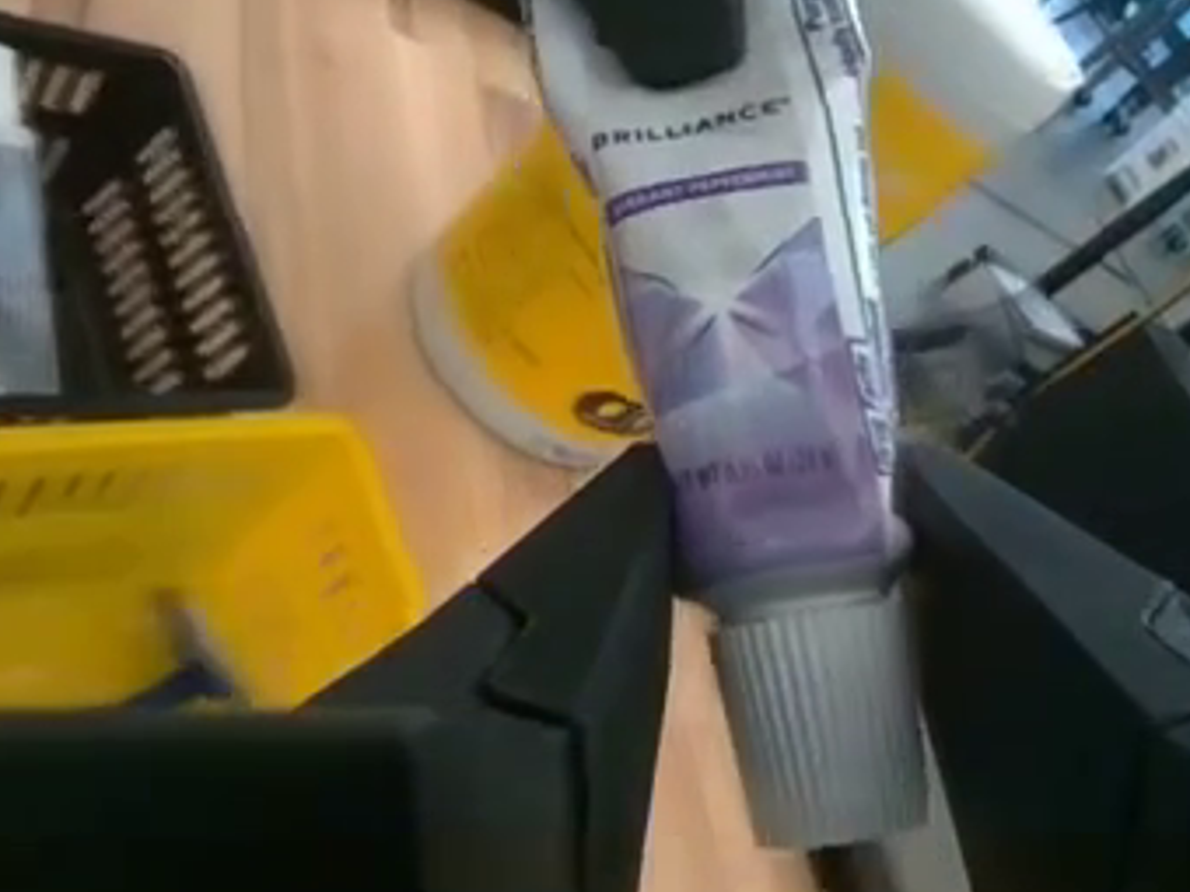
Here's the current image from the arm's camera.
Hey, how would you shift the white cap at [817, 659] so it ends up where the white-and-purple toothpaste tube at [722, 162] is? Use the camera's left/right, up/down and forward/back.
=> Left: 0.7 centimetres, up: 4.1 centimetres, forward: 1.2 centimetres.
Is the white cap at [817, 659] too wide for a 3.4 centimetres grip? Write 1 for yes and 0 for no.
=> 0
